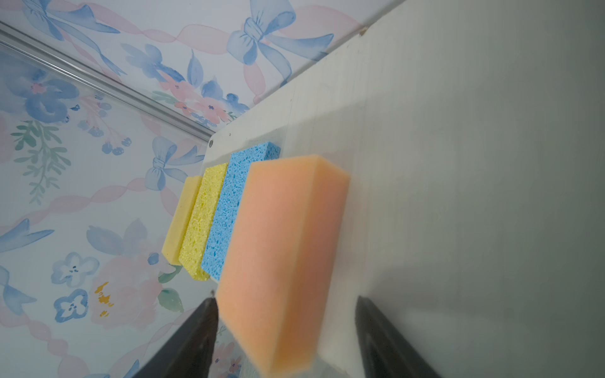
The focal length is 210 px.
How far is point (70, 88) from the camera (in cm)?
49.2
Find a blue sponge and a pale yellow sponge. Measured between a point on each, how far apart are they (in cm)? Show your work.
Blue sponge: at (265, 151), depth ≈ 18.7 cm
Pale yellow sponge: at (177, 230), depth ≈ 29.9 cm
Offset across the image ≈ 16.0 cm
Depth offset = 29.9 − 18.7 = 11.2 cm
Total distance = √(offset across the image² + depth offset²) = √(16.0² + 11.2²) = 19.5 cm
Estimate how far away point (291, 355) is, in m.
0.10
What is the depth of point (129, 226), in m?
0.55
